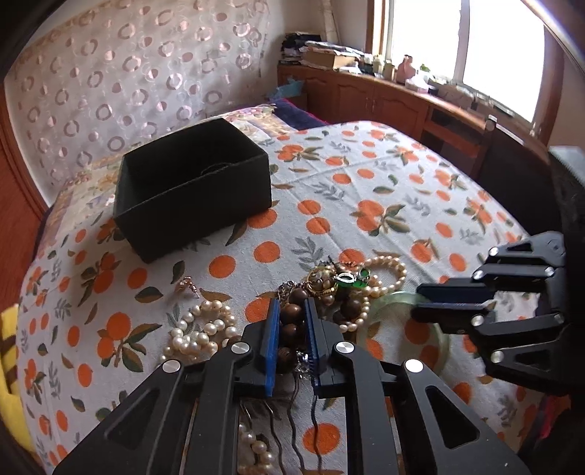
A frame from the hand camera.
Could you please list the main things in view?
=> Jewelry, a box, patterned fabric, a wooden cabinet, gripper parts
Find which of pixel (461, 140) and pixel (360, 239) lies farther from the camera.
=> pixel (461, 140)
I'd like to know how much farther the cluttered wooden cabinet @ (366, 99) is than the point @ (187, 285) from where the camera is. Give it in m. Just the number.
=> 1.026
Of the orange-print bedspread @ (384, 190) and the open black box @ (194, 205), which is a longer way from the camera?
=> orange-print bedspread
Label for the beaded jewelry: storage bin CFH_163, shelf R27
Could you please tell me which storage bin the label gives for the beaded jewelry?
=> CFH_163
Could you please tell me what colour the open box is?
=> The open box is black.
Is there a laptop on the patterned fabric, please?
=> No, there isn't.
